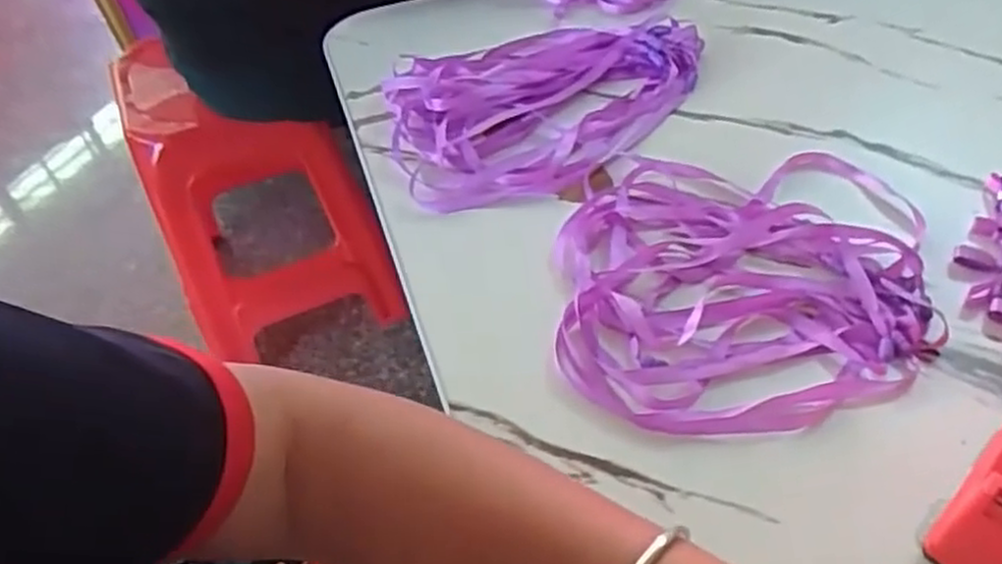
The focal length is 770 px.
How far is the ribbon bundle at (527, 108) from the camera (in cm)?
63.8
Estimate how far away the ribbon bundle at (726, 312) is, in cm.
49.5
